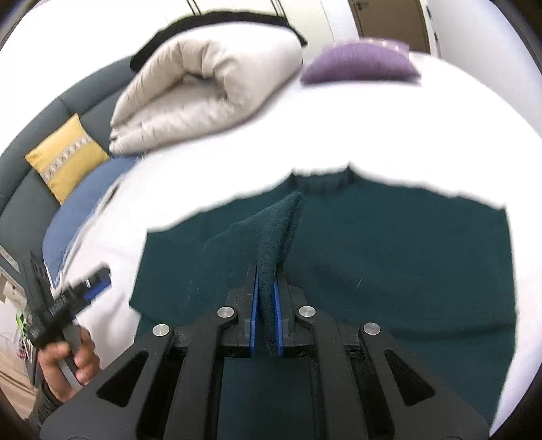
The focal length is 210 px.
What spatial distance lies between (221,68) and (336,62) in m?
0.39

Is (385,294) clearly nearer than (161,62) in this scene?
Yes

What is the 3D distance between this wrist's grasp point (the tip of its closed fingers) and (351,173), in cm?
20.8

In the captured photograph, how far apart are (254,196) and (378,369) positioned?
0.28m

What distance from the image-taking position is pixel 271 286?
0.335ft

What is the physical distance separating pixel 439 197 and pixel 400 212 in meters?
0.06

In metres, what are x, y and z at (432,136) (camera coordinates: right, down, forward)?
(0.291, -0.143, 0.261)

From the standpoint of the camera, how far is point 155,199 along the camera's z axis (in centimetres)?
44.1

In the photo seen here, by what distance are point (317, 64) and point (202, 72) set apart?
0.40 metres

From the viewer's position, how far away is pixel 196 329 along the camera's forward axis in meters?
0.07

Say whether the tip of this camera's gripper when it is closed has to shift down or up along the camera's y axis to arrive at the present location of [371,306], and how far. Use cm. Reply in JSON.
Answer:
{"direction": "down", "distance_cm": 4.9}

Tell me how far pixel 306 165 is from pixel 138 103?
77.5cm

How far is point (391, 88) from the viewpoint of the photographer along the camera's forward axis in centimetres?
45.1

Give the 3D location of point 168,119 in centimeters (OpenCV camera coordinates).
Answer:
(-35.2, -35.4, 63.2)

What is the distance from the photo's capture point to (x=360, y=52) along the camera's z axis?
1.640 ft

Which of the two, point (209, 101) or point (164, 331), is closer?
point (164, 331)

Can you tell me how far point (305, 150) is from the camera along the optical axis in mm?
354

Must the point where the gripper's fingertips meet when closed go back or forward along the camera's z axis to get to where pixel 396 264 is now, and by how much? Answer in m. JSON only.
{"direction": "forward", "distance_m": 0.055}

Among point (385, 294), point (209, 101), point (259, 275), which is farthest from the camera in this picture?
point (209, 101)

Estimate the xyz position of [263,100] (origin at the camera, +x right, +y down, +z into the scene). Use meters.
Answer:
(-0.010, -0.374, 0.595)

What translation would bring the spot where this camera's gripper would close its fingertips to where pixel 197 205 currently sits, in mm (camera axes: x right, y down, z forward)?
(-123, -58, 225)

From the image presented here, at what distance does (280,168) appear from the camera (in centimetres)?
34.2

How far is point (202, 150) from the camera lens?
0.54 meters

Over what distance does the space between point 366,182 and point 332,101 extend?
1.133 feet

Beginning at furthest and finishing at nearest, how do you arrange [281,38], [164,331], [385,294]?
[281,38], [385,294], [164,331]

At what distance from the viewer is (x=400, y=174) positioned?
0.779 ft

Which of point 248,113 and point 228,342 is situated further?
point 248,113
